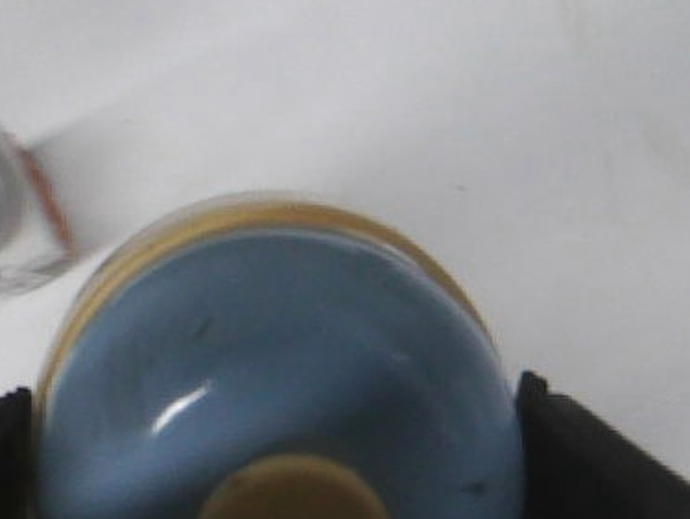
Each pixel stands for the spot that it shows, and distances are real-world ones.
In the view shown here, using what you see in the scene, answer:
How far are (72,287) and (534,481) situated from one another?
17.7cm

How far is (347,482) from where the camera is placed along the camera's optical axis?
0.086 m

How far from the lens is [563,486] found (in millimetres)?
100

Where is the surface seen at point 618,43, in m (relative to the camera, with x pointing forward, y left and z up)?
(0.280, -0.082, 0.065)

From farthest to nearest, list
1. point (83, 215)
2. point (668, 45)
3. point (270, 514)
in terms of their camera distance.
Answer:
point (668, 45) > point (83, 215) > point (270, 514)

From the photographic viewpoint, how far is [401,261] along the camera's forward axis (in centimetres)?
10.2

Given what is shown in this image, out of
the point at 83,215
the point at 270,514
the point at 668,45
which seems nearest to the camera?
the point at 270,514

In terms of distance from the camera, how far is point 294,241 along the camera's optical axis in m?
0.096

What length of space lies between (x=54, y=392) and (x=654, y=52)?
23.6 centimetres

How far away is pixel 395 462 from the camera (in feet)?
0.295

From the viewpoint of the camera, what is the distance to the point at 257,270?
3.65 inches

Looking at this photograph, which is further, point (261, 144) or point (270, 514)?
point (261, 144)

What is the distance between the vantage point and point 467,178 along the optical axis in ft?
0.884

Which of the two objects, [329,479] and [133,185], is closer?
[329,479]

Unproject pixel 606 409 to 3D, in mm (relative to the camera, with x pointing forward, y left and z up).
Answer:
(267, -74, -42)

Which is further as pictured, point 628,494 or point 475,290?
point 475,290

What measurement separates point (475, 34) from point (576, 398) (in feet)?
0.363

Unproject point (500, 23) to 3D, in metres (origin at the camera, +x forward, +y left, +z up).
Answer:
(0.276, -0.046, 0.071)

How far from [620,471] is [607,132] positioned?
0.200 meters

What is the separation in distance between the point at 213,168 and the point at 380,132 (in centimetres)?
5.1

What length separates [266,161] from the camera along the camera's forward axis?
10.37 inches

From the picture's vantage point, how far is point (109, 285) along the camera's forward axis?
10.0cm

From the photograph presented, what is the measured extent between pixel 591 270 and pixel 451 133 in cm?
5.7
